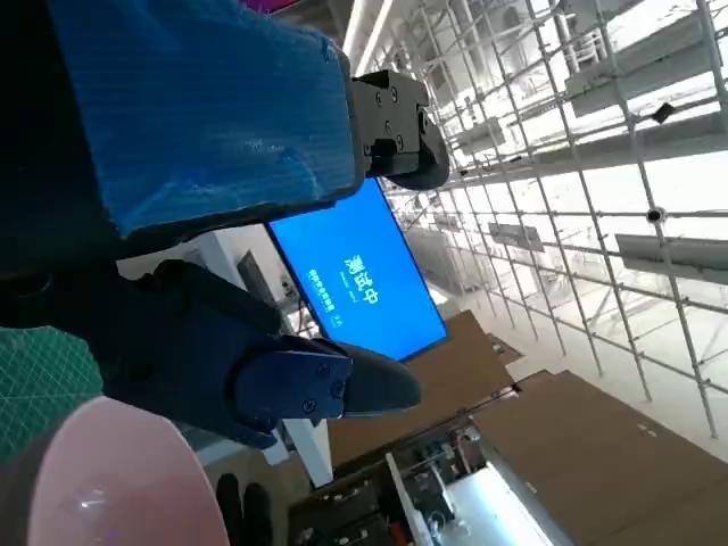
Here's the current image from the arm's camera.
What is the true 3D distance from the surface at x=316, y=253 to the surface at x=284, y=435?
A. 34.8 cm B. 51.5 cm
B
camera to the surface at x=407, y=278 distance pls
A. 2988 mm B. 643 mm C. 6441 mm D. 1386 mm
D
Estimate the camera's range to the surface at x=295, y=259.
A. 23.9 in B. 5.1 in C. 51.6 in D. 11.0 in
C
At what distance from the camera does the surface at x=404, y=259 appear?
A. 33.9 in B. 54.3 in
B
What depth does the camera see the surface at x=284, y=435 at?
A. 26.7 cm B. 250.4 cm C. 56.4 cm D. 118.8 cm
D
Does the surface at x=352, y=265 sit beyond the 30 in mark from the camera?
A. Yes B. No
A
